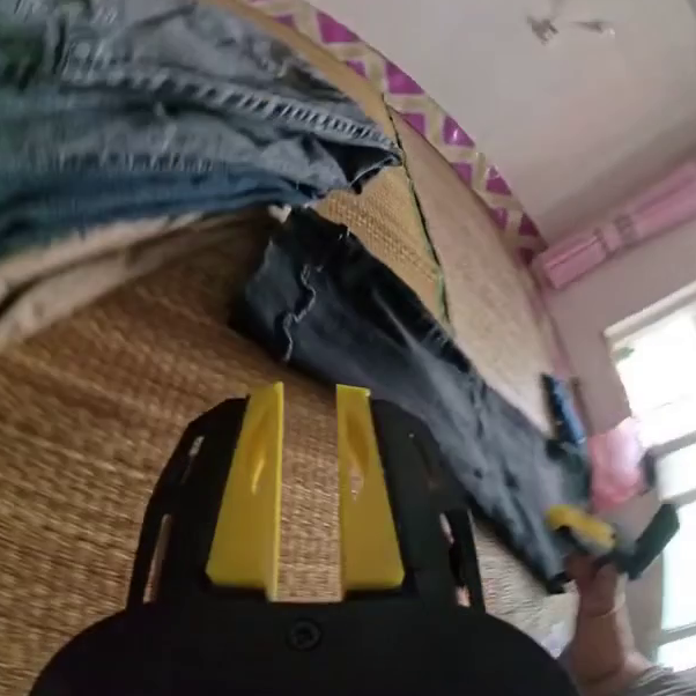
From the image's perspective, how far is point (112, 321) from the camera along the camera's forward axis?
6.82 inches

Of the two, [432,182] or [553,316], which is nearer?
[432,182]

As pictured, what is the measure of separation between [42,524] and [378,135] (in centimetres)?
37.6

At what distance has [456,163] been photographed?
185.1 cm

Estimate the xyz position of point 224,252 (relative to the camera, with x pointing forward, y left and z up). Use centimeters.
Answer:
(26.8, 10.6, 8.6)

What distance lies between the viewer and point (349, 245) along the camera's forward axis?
319mm

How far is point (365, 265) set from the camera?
33.2 centimetres

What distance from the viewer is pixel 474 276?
869 mm

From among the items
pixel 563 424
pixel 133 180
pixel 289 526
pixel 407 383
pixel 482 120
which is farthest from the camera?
pixel 482 120

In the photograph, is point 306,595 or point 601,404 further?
point 601,404

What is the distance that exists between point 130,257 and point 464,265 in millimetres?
813

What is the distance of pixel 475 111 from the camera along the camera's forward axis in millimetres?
1613

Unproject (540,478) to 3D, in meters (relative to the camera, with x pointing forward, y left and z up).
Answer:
(0.632, -0.443, -0.278)

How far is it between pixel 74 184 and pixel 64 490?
15.7 cm

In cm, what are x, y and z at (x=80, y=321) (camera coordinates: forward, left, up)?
(15.7, 16.2, 2.1)

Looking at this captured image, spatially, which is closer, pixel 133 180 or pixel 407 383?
pixel 133 180

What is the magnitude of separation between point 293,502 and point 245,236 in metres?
0.240

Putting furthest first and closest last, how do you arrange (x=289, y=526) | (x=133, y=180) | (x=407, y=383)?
(x=407, y=383) → (x=289, y=526) → (x=133, y=180)

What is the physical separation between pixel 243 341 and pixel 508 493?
489mm

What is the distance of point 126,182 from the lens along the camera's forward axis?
0.146 m

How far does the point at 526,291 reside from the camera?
160.4 centimetres

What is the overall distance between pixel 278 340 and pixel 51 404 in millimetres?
166

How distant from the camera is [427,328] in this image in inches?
15.65
